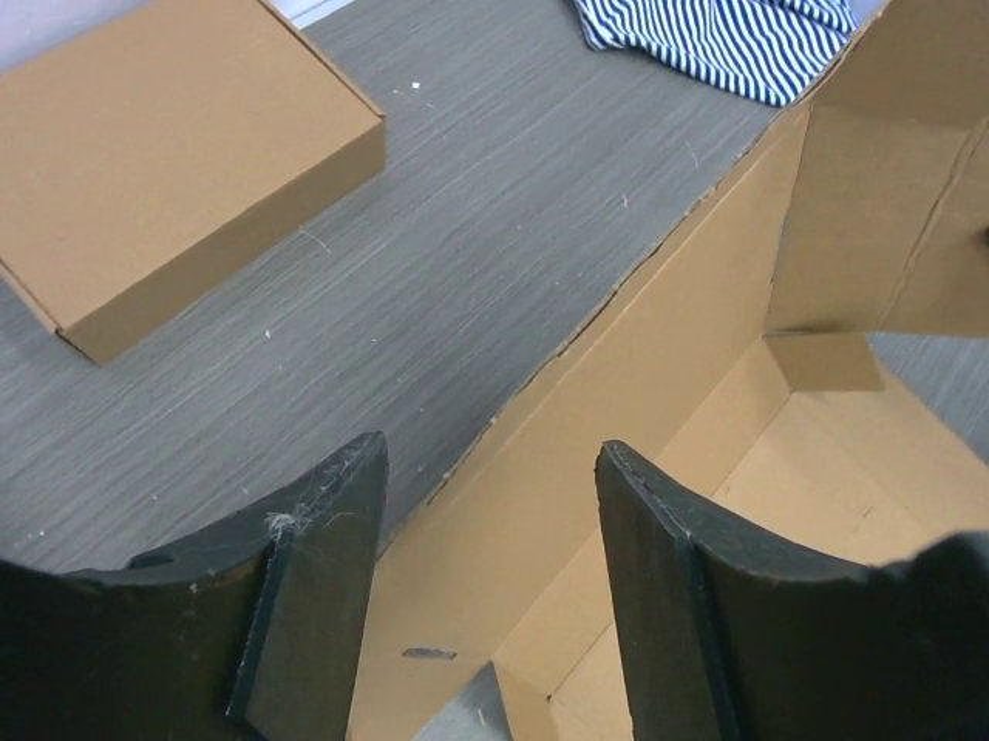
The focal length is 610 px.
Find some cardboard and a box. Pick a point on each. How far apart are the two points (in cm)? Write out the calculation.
Cardboard: pixel (781, 408), depth: about 44.6 cm
Box: pixel (183, 131), depth: about 40.8 cm
Gap in the image plane: about 46.4 cm
Depth gap = 44.6 - 40.8 = 3.8 cm
Total distance = sqrt(gap in the image plane^2 + depth gap^2) = sqrt(46.4^2 + 3.8^2) = 46.6 cm
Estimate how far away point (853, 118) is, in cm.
23.5
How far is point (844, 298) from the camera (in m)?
0.334
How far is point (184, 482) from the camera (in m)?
0.394
